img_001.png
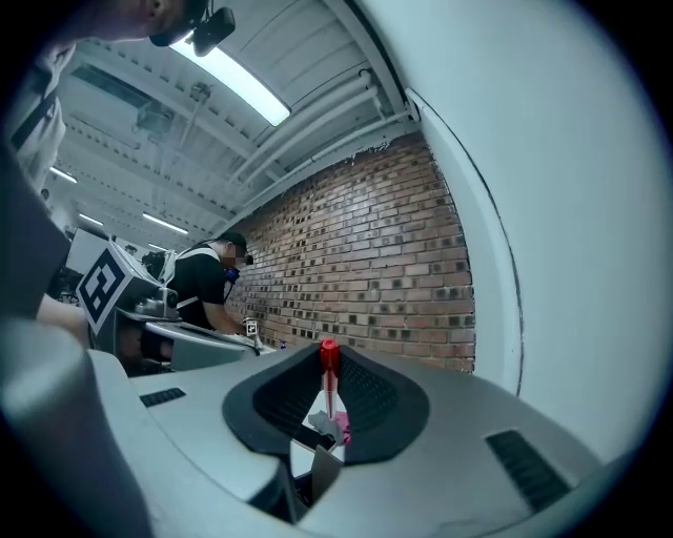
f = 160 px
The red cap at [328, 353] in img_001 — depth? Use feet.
It's roughly 0.3ft from the lens.
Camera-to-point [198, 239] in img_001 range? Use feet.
The camera is 12.1ft from point [198, 239] in img_001.
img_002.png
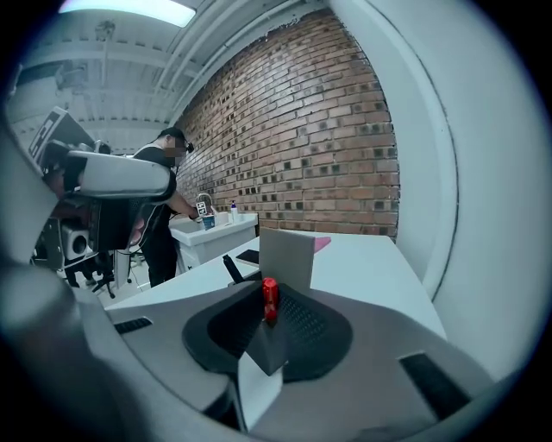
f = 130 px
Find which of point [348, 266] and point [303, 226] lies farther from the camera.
Point [303, 226], by depth.
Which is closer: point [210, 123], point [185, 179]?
Point [210, 123], I think.
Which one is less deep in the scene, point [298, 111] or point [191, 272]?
That would be point [191, 272].
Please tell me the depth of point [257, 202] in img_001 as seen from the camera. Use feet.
Estimated at 6.9ft.
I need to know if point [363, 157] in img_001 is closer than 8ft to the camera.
yes
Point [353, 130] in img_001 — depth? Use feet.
About 4.5ft.
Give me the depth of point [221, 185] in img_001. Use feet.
Estimated at 7.1ft.
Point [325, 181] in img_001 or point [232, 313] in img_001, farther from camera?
I think point [232, 313] in img_001.
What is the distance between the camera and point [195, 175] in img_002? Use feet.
It's about 4.6ft away.
